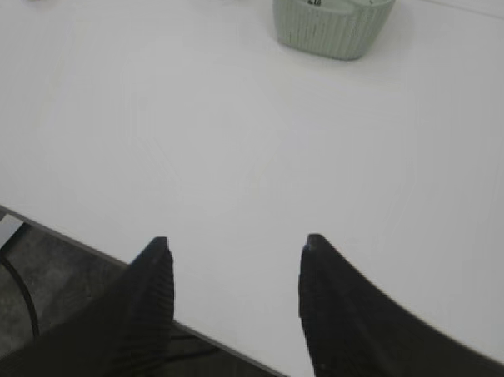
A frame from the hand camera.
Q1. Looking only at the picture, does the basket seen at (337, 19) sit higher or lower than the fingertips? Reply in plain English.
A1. In the picture, the basket seen at (337, 19) appears higher than the fingertips.

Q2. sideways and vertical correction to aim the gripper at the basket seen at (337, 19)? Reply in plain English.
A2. The end effector points straight at the basket after shifting 12.9cm right and 2.5cm up.

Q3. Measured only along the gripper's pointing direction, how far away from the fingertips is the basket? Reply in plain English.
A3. To be level with the basket, the gripper must still advance 40.7cm.

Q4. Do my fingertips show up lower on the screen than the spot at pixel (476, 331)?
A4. No.

